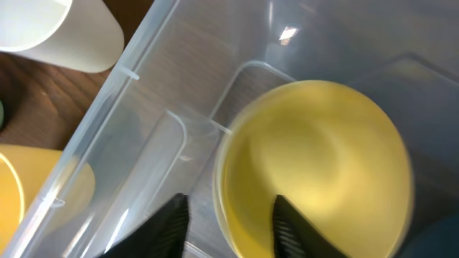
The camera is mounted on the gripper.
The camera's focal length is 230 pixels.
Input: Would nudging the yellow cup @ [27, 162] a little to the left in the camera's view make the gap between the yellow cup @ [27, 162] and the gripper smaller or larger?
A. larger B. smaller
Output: A
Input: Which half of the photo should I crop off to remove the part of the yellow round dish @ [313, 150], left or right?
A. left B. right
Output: B
